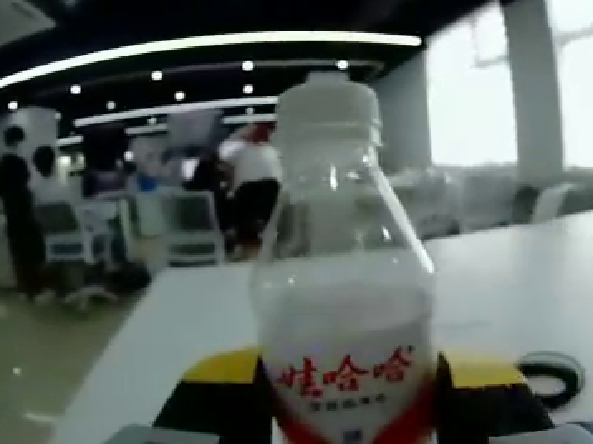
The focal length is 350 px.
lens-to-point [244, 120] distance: 5.69 m
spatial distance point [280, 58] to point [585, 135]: 4.26 m
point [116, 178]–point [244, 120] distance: 2.95 m
